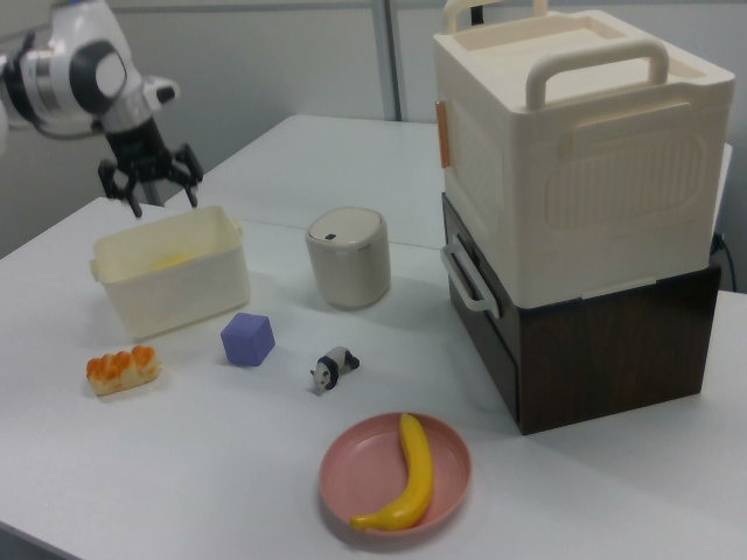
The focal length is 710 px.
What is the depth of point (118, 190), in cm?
112.6
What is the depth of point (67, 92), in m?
0.874
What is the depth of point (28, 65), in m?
0.877
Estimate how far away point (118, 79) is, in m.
0.930
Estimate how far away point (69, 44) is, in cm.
88.2
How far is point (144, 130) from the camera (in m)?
1.036
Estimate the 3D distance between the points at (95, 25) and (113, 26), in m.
0.035
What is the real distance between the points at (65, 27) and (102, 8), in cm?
6.1
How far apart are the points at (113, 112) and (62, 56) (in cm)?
13.1
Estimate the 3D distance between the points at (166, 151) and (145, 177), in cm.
5.6
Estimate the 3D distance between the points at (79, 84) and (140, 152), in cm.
18.1
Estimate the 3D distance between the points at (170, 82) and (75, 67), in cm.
19.5
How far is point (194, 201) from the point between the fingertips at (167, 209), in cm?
5.1
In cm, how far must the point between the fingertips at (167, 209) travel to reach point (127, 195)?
6.7
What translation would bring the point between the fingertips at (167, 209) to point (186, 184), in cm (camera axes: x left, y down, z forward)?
-4.1, -3.5, -4.1
